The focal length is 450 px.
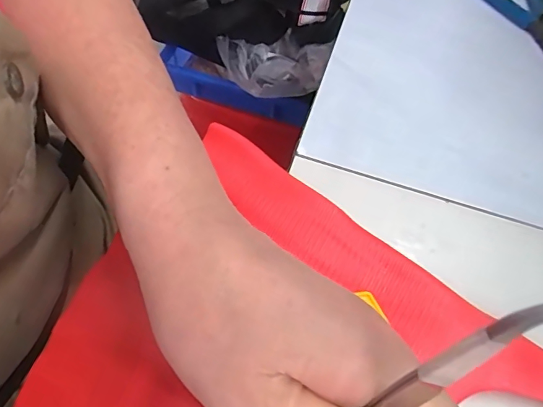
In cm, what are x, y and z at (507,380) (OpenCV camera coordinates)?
(10.3, 7.8, 20.5)

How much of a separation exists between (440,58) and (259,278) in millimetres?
265

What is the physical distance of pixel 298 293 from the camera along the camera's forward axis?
0.450 ft

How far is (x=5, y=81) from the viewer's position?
151 millimetres

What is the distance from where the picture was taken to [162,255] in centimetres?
14.2

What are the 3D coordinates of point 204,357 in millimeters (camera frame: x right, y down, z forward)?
(-20, 46, 133)

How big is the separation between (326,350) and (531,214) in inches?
7.36

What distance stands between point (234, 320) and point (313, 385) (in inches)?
1.12

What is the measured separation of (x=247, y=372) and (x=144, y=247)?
0.173ft

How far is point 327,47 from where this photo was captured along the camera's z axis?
50.6 cm

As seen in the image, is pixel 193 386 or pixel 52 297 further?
pixel 52 297

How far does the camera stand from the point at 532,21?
340 millimetres

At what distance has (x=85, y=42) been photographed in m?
0.19

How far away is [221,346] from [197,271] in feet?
0.08

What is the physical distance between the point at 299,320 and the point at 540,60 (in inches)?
11.67

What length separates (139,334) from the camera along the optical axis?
202 millimetres

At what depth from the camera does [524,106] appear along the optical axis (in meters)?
0.30

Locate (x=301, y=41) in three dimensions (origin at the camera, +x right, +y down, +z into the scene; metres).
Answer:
(0.037, -0.207, 0.567)

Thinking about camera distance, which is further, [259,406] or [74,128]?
[74,128]

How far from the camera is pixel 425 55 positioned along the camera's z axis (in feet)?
1.10

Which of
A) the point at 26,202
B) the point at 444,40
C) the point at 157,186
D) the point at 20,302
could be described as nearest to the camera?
the point at 157,186

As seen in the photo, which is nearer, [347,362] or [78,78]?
[347,362]

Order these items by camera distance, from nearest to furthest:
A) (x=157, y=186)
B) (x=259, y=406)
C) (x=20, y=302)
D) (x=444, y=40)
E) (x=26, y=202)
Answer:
(x=259, y=406) < (x=157, y=186) < (x=26, y=202) < (x=20, y=302) < (x=444, y=40)
